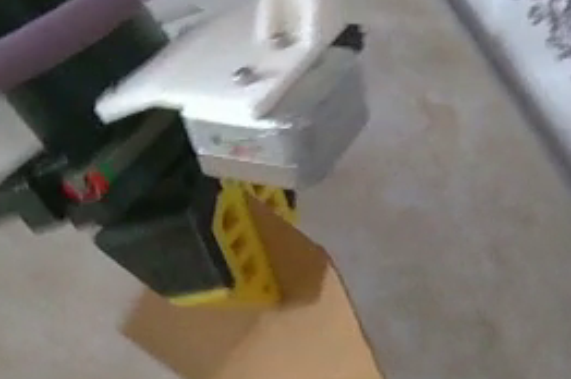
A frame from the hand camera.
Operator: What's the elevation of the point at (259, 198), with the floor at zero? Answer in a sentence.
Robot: Its height is 16 centimeters.
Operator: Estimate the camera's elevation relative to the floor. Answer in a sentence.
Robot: The camera is at 42 centimeters.
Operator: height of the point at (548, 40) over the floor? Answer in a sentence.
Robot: It's 4 centimeters up.
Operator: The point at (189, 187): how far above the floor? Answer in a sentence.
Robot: It's 18 centimeters up.
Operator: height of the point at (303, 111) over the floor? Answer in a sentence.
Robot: Its height is 24 centimeters.
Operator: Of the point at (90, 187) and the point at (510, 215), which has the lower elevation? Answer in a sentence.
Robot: It's the point at (510, 215).
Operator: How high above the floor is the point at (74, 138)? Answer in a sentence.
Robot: Its height is 18 centimeters.
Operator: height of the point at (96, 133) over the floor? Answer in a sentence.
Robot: Its height is 19 centimeters.
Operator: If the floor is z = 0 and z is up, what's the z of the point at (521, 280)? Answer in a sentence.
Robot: It's 0 centimeters up.
